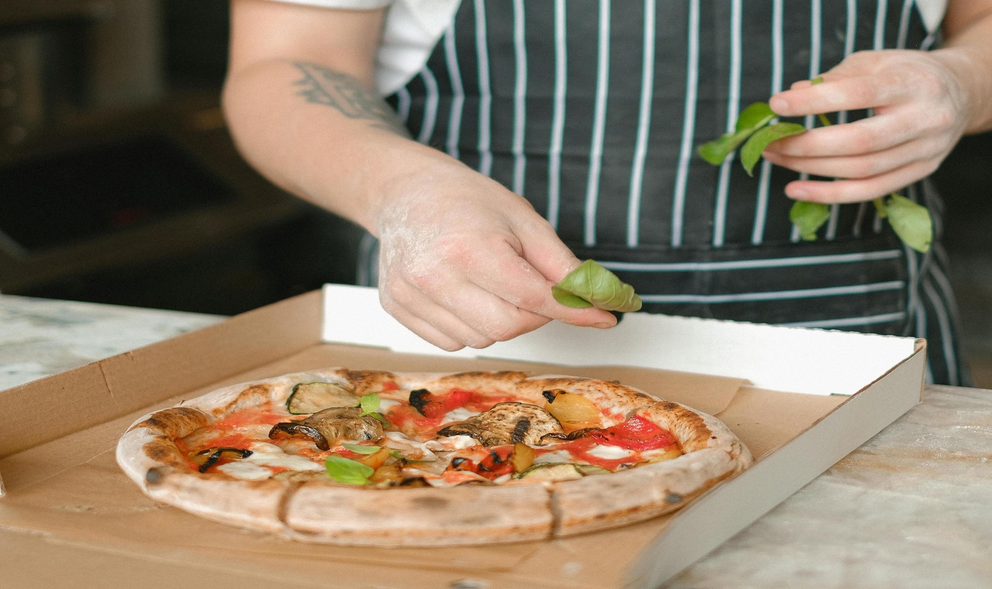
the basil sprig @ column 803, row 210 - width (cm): 8.6
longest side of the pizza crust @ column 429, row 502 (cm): 28.1
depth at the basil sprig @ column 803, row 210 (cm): 98.4
